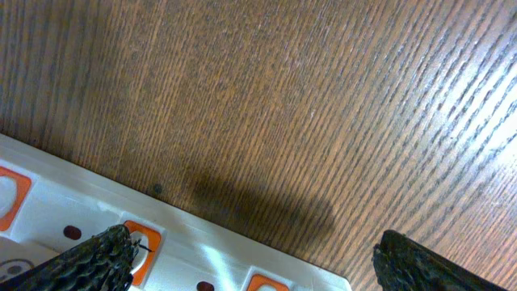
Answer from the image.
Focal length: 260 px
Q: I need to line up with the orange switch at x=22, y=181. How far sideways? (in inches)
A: left 3.5
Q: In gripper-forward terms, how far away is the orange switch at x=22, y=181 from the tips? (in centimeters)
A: 1.2
